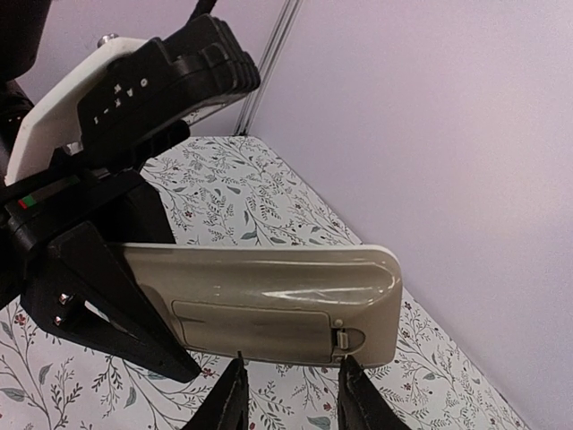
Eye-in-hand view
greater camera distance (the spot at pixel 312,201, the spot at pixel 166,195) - The spot at pixel 312,201.
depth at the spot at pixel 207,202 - 0.56 m.
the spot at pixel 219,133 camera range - 0.86 m.
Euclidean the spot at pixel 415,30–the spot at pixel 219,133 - 0.60 m.
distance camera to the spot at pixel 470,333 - 0.51 m.
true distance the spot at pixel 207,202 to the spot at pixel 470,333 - 0.59 m.
